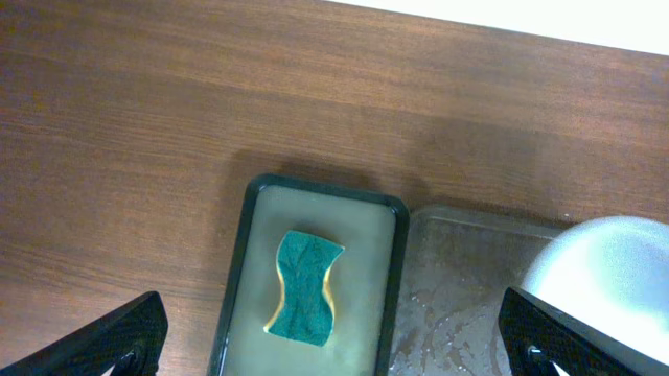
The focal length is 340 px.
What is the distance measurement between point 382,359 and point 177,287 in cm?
25.2

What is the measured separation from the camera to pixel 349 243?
1.362 ft

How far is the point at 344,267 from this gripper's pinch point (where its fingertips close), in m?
0.320

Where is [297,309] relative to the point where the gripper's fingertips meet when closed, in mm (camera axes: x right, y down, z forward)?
(-41, 99, 276)

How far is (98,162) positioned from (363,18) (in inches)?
15.80

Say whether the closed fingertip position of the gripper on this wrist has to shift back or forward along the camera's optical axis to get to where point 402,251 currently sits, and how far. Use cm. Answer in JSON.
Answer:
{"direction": "forward", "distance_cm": 30.7}

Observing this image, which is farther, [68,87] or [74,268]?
[68,87]

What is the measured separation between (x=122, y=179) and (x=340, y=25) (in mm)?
354

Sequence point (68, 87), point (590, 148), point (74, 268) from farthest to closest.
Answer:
point (590, 148) → point (68, 87) → point (74, 268)

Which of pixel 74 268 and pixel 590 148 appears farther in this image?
pixel 590 148

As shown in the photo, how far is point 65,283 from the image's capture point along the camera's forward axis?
0.389m

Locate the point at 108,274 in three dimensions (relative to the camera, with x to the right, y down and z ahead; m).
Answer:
(-0.266, 0.100, 0.394)

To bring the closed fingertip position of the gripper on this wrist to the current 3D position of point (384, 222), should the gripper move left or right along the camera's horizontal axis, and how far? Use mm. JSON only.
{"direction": "right", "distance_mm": 61}

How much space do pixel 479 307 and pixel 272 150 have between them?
324 millimetres

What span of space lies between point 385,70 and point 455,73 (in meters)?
0.101

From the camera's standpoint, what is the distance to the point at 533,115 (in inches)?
18.74

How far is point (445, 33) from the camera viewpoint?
48.9cm

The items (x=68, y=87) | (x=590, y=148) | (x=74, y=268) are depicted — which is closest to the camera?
(x=74, y=268)

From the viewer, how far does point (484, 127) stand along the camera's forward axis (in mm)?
466

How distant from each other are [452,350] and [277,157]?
1.045 feet

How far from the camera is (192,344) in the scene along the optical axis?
1.266 feet

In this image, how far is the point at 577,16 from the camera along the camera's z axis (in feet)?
1.501

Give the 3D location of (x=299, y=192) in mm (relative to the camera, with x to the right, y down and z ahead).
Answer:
(-44, 5, 421)

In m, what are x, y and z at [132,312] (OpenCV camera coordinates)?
(-0.048, 0.029, 0.080)

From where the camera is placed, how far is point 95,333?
0.226ft

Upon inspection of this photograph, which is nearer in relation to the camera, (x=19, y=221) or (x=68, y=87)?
(x=19, y=221)

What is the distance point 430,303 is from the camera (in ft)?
1.347
